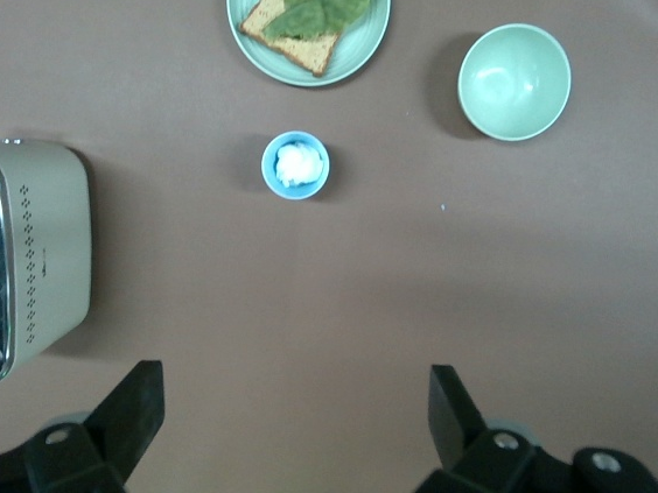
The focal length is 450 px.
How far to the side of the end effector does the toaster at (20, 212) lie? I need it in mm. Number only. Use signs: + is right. -298
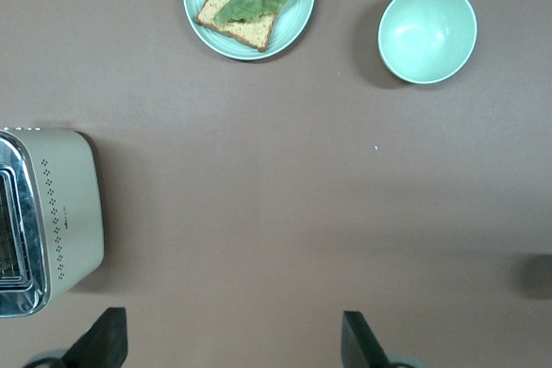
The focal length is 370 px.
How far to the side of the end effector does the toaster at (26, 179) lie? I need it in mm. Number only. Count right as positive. -281
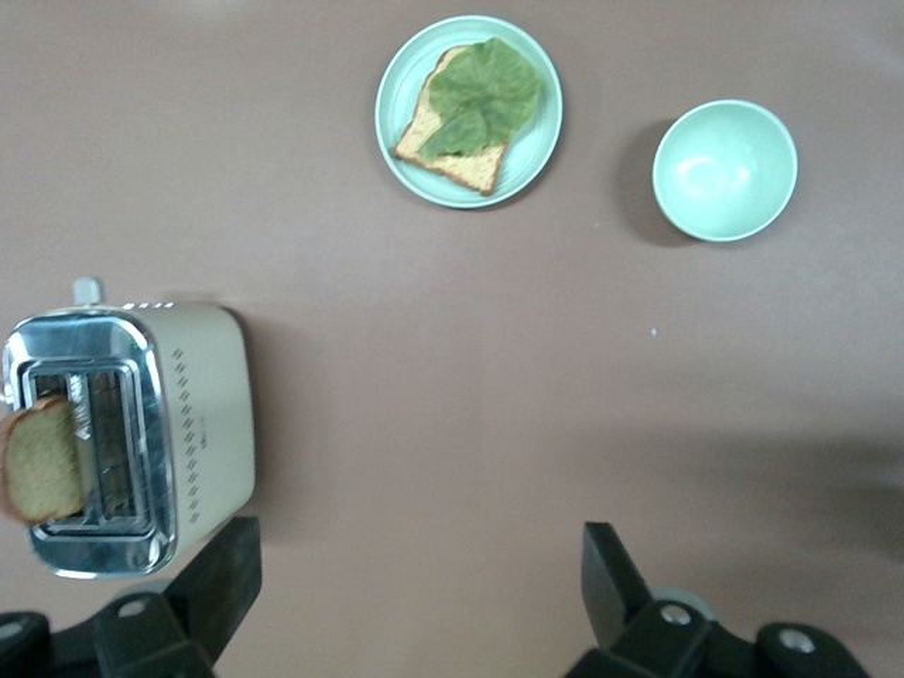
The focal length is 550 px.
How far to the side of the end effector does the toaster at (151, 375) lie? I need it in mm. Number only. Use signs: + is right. -262
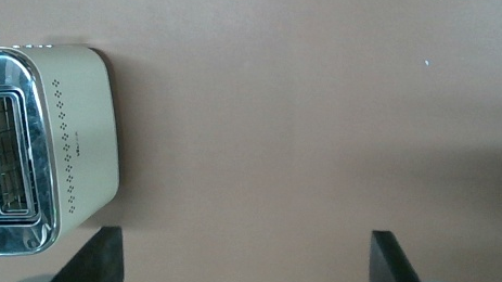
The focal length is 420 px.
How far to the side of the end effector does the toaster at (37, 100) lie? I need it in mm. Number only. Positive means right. -261
